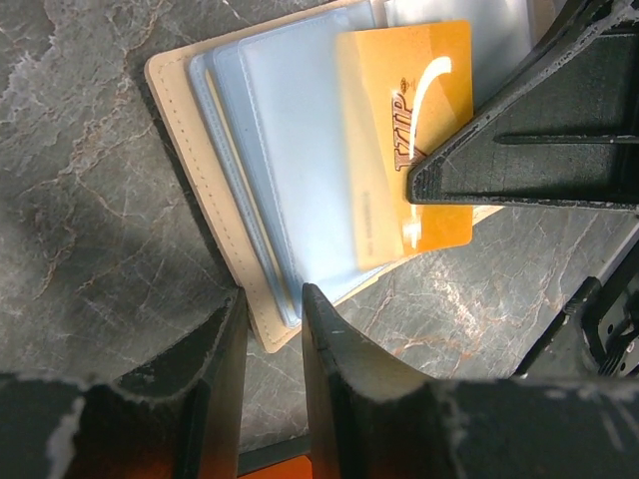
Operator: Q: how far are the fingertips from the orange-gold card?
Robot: ~94 mm
